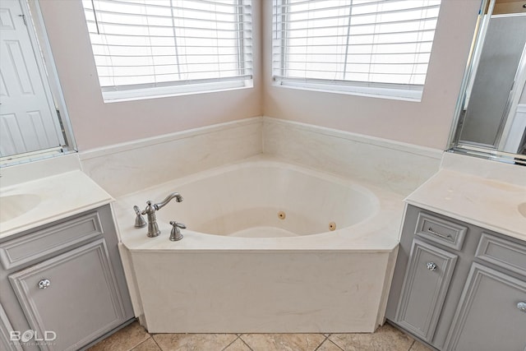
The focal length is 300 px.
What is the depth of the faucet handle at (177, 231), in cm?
143.3
